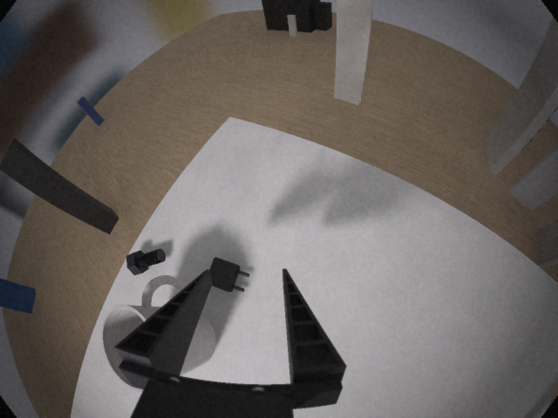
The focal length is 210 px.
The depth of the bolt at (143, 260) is 243 mm.
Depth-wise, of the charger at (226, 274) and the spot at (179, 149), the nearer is the charger at (226, 274).
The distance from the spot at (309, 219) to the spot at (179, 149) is 1529 mm.
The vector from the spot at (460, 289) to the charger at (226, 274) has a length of 311 mm.
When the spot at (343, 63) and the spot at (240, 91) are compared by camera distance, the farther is the spot at (240, 91).
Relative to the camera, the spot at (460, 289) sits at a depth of 191 mm.
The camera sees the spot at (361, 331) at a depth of 198 mm.
